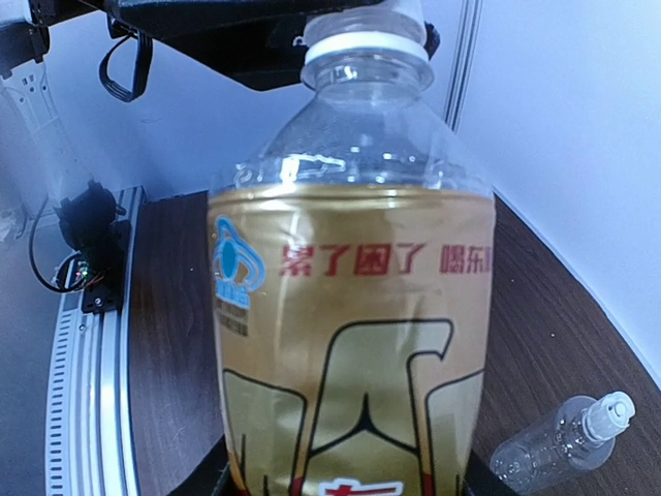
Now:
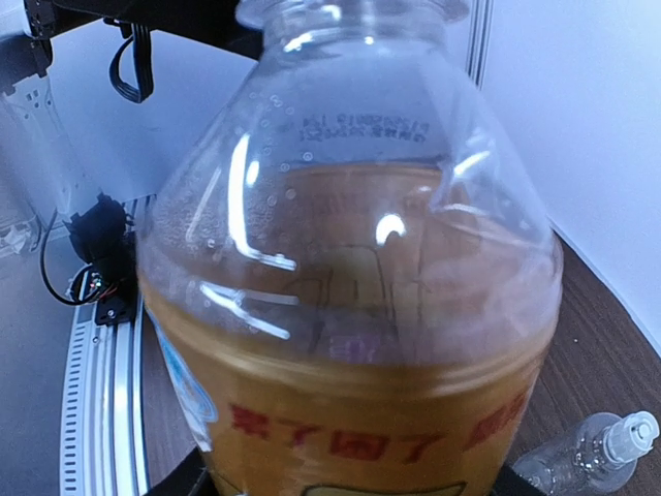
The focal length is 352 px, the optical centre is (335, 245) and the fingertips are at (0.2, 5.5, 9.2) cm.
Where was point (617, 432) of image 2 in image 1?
[595, 411]
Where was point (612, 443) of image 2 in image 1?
[591, 422]
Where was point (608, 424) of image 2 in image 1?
[585, 406]
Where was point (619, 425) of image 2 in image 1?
[596, 405]
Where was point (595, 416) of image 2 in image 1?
[572, 400]
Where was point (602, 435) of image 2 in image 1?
[581, 416]
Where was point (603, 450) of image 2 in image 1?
[583, 429]
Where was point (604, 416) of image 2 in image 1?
[581, 399]
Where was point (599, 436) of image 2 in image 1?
[578, 417]
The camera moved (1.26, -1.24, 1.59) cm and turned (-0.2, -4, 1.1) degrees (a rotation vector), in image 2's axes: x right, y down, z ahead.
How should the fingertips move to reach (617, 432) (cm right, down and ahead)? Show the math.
Match in image 1: (595, 411)
Lens distortion: too large to triangulate
Depth by eye ≈ 16.6 cm
Right of the camera ≈ 19.8 cm
Down from the camera ≈ 13.1 cm
From the fingertips = (right, down, depth) - fingertips = (19.8, 13.1, 16.6) - (0.2, 5.5, 9.2) = (19.6, 7.6, 7.4) cm
Is that point where the fingertips would close? no
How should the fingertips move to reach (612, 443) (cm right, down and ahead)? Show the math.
Match in image 1: (591, 422)
Lens distortion: too large to triangulate
Depth by eye ≈ 16.4 cm
Right of the camera ≈ 19.4 cm
Down from the camera ≈ 13.8 cm
From the fingertips = (right, down, depth) - fingertips = (19.4, 13.8, 16.4) - (0.2, 5.5, 9.2) = (19.2, 8.3, 7.2) cm
Is that point where the fingertips would close? no
